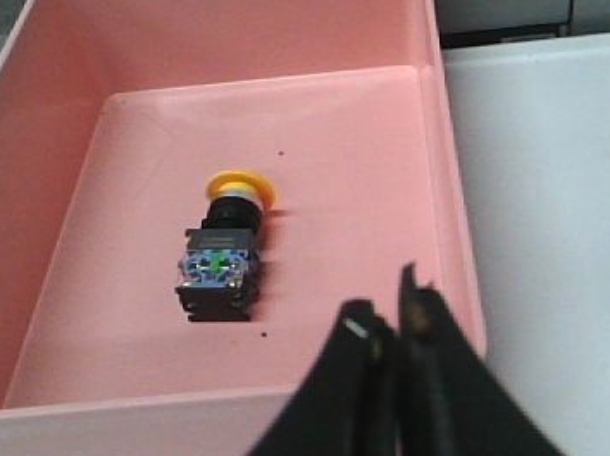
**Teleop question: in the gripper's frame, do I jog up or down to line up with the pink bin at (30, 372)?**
down

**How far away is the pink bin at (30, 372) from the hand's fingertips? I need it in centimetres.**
approximately 37.2 cm

